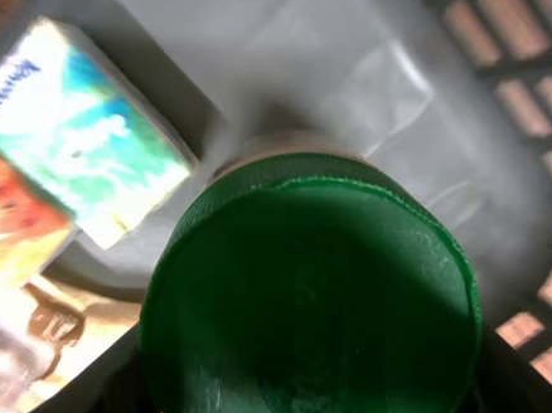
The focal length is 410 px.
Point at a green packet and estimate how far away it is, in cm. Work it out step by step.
Pixel: (59, 112)
Endpoints: (4, 60), (160, 203)
Apparent span = √((160 − 4)² + (203 − 60)²) = 212 px
Physical span ≈ 7.3 cm
Distance = focal length × physical span ÷ apparent span = 410 × 7.3 ÷ 212 = 14.1 cm
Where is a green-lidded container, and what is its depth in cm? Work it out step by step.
Pixel: (311, 320)
Endpoints: (150, 288), (475, 288)
Apparent span = 475 − 150 = 325 px
Physical span ≈ 5.9 cm
Distance = focal length × physical span ÷ apparent span = 410 × 5.9 ÷ 325 = 7.4 cm
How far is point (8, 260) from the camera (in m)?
0.145
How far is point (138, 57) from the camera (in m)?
0.167
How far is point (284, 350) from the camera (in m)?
0.076
